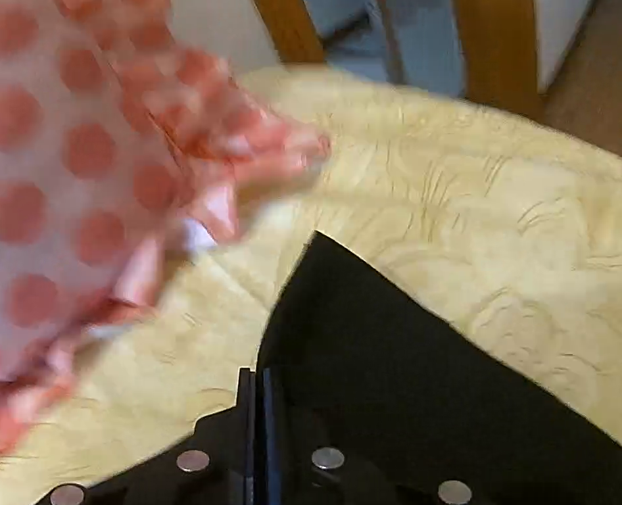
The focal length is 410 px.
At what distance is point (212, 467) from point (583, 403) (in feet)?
0.354

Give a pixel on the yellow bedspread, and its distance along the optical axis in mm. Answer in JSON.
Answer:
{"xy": [556, 258], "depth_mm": 130}

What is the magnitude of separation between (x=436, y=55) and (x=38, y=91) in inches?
54.04

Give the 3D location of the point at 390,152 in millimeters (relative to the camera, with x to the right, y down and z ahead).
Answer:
(38, -47, 186)

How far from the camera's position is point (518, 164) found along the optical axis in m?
0.159

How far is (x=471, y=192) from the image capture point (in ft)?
0.522

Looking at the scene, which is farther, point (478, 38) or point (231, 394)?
point (478, 38)

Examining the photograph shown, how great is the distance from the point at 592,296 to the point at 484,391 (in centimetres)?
5.4

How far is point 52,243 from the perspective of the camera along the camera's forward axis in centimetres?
15.4

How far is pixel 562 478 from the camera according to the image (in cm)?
8.4

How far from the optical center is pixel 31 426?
148mm

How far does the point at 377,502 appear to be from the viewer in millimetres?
61

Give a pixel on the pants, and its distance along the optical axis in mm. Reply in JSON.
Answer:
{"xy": [392, 363], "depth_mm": 124}

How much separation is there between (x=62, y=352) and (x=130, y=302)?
4.3 centimetres

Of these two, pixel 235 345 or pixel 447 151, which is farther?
pixel 447 151

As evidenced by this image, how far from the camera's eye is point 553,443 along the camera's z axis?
0.303 feet

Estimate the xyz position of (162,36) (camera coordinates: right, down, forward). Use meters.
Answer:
(-0.093, -0.146, 0.228)

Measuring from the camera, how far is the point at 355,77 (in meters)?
0.244

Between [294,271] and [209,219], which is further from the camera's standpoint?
[209,219]
